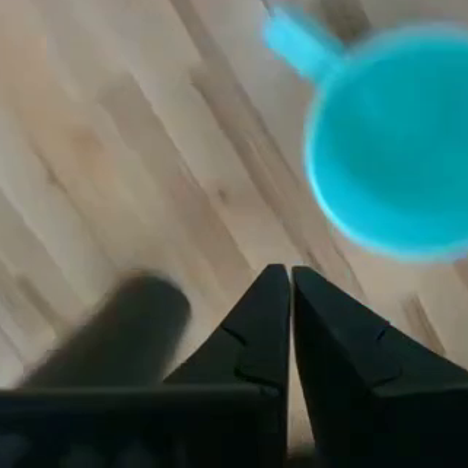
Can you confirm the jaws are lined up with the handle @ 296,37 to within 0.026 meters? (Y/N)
N
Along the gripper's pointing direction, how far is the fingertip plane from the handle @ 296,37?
16.9 centimeters
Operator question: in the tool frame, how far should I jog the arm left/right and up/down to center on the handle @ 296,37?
right by 1.0 centimeters and up by 5.1 centimeters
